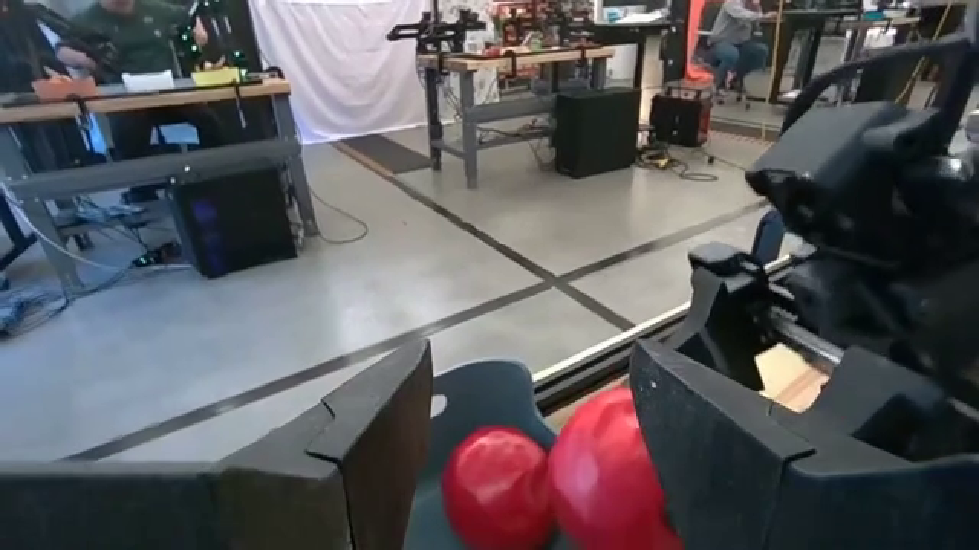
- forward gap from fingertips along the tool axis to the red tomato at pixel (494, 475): 4 in
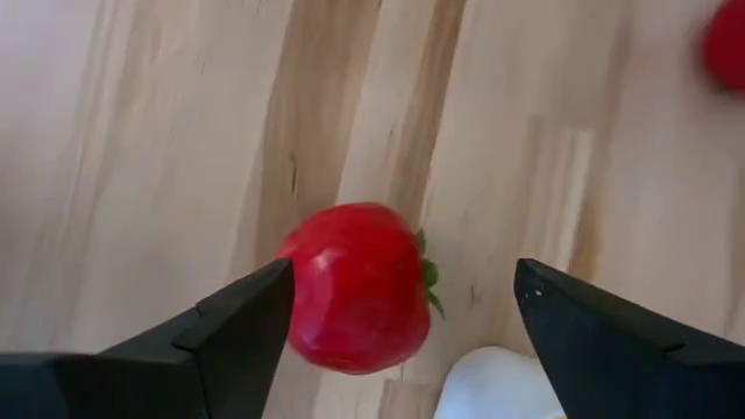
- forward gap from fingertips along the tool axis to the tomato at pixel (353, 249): 1 in
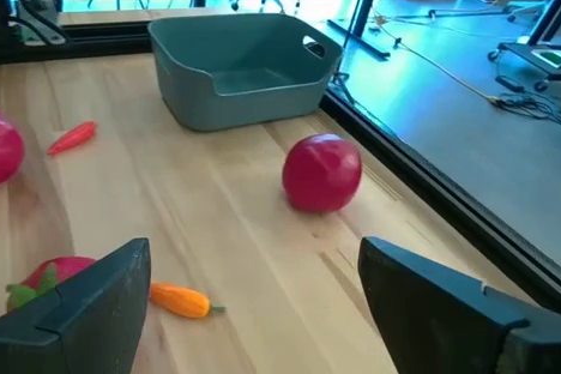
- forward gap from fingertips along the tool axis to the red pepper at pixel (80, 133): 11 in
